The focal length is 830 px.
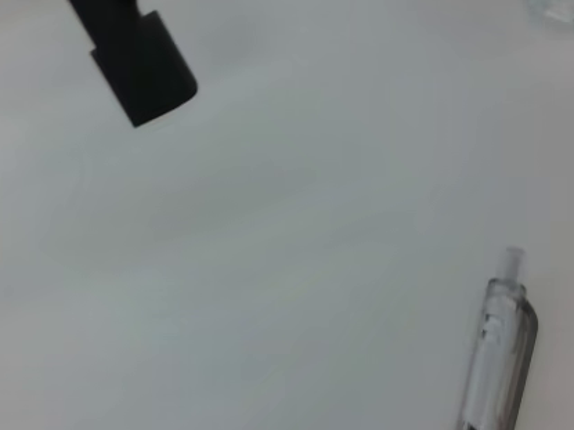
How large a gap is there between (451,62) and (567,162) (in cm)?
5.2

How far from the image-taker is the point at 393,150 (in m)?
0.28

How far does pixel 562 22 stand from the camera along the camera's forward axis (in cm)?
28.6

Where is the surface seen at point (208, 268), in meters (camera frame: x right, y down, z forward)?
(-0.026, 0.018, 0.273)

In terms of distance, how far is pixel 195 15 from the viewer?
1.042 feet

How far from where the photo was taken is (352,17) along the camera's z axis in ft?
1.00

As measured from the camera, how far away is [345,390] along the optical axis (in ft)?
0.81

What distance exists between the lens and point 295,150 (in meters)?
0.29

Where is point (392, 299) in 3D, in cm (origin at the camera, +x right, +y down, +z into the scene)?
(3.2, 2.6, 25.7)

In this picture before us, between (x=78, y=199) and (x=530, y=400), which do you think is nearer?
(x=530, y=400)

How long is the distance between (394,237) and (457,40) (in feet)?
0.25

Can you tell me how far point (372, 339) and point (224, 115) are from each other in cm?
9.8

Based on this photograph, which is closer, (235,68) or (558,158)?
(558,158)

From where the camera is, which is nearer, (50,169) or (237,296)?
(237,296)

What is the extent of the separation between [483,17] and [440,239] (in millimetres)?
84

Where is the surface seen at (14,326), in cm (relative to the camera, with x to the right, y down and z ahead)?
(-9.1, 3.8, 27.7)

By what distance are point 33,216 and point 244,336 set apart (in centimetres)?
9.1

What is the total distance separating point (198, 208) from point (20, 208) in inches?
2.62

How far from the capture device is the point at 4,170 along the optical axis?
30.4 cm

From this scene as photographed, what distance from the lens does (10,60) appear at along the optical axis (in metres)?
0.33

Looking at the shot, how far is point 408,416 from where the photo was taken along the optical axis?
0.24 m
